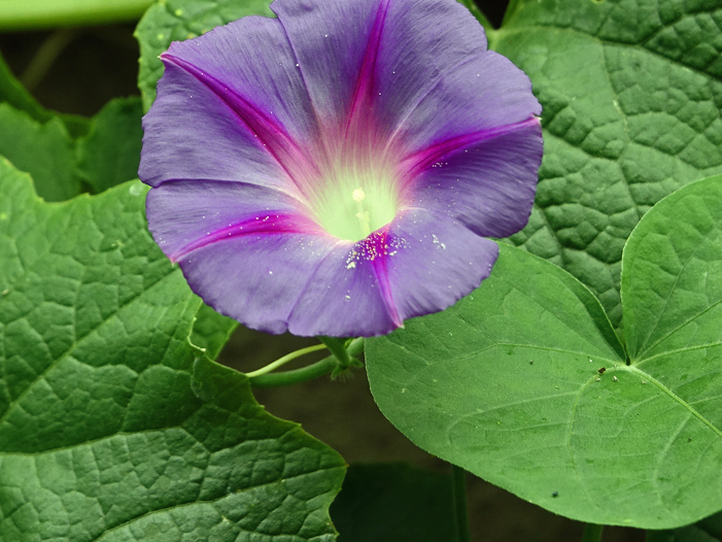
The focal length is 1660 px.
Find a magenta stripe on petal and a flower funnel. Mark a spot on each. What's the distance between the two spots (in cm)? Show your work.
Magenta stripe on petal: at (249, 119), depth ≈ 23.4 cm
Flower funnel: at (339, 157), depth ≈ 24.1 cm
Gap across the image ≈ 1.4 cm
Depth gap = 24.1 − 23.4 = 0.7 cm
Distance = √(gap across the image² + depth gap²) = √(1.4² + 0.7²) = 1.6 cm
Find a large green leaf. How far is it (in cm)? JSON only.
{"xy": [671, 363], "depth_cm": 23.8}
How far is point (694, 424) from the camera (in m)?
0.229
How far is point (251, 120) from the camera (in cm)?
23.4
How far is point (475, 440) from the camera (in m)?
0.233
